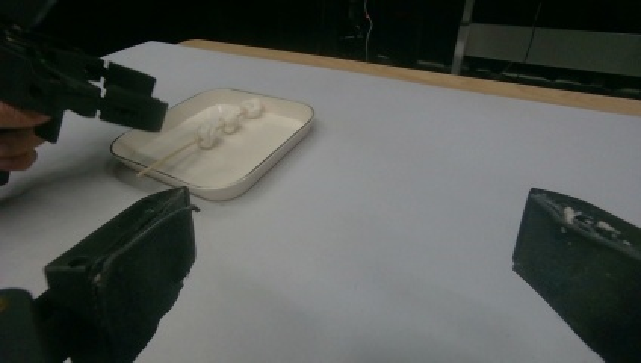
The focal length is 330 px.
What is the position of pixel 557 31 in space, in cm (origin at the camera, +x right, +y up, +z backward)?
(99.1, 63.1, -135.5)

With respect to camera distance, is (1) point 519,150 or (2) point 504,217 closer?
(2) point 504,217

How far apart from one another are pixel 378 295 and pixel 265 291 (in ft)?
0.21

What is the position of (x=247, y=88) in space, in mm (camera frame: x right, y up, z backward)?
(-92, 120, -419)

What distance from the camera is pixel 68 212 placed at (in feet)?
0.82

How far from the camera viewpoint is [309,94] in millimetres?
397

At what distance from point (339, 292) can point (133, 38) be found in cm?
115.9

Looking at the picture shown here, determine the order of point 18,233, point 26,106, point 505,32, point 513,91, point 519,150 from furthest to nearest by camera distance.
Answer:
point 505,32, point 513,91, point 519,150, point 18,233, point 26,106

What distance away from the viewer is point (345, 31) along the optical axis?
1666 millimetres

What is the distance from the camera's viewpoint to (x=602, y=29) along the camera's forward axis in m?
1.32

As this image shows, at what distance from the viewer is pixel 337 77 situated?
1.414 ft

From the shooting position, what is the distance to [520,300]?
177mm

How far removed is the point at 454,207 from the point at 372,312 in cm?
10.3

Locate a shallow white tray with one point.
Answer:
(283, 132)

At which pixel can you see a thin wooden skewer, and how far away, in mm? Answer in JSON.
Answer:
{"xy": [170, 156], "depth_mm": 292}

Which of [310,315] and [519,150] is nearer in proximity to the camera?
[310,315]

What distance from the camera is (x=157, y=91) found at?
1.402 feet

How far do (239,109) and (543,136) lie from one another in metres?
0.30

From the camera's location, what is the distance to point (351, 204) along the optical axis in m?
0.24
